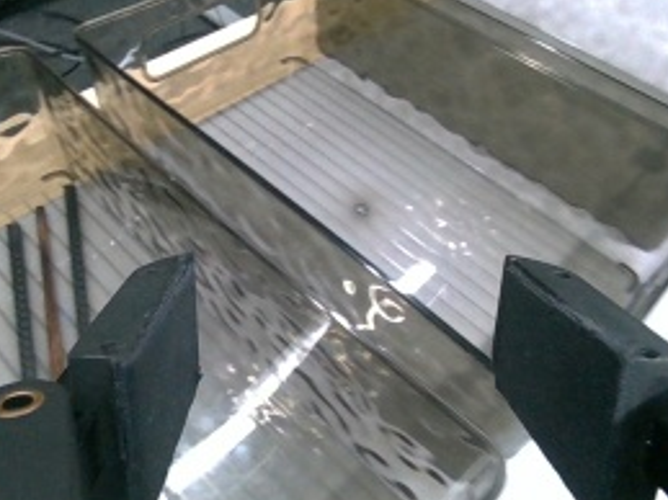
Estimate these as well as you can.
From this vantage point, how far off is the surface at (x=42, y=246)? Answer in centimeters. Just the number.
26.4
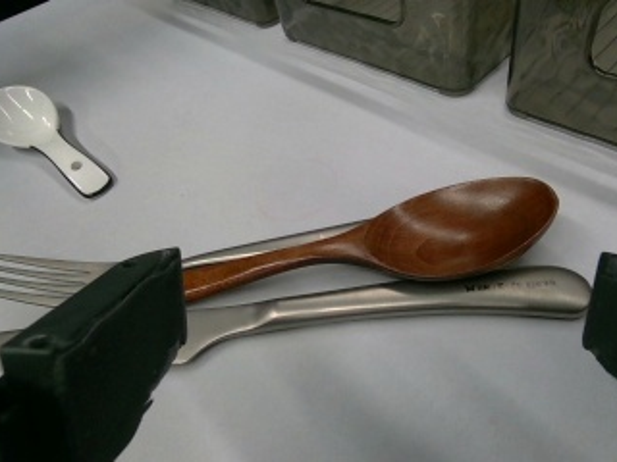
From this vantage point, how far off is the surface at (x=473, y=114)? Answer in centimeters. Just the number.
19.6
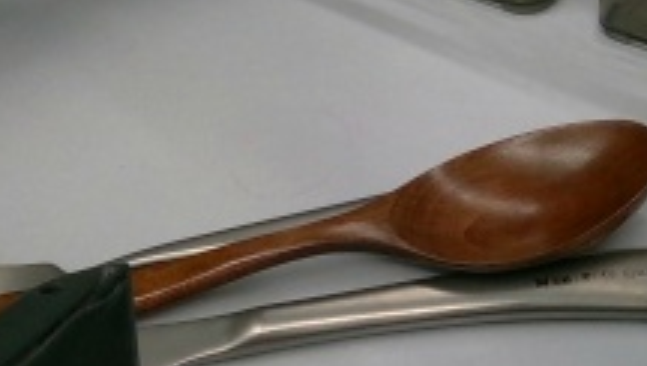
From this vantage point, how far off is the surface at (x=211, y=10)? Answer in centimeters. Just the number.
28.2
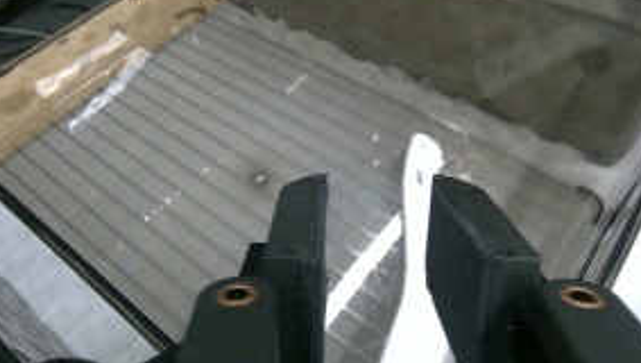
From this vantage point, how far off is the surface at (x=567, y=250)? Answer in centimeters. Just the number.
18.6
